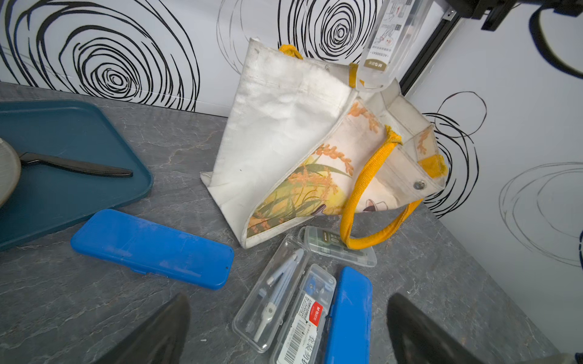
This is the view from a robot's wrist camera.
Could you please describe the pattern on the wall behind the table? The wall has black, hand-drawn-looking swirls and loops on a white background.
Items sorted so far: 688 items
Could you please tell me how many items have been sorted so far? So far, 688 items have been sorted.
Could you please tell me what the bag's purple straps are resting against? The straps are yellow, not purple.
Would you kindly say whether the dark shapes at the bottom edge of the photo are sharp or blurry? The dark shapes at the bottom edge are blurry and out of focus.
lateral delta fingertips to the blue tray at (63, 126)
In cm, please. left 33.3
